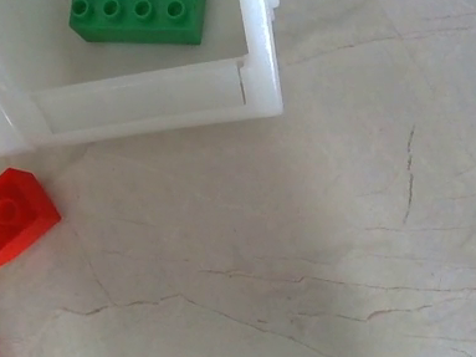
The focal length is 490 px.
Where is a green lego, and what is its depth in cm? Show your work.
Pixel: (123, 4)
Opposite edges: (73, 2), (204, 6)
Apparent size = √((204 - 73)² + (6 - 2)²) = 131 px
Physical size ≈ 6.5 cm
Distance = focal length × physical size / apparent size = 490 × 6.5 / 131 = 24.3 cm
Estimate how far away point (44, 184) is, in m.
0.263
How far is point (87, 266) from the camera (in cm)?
25.5
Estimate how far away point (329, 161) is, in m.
0.232
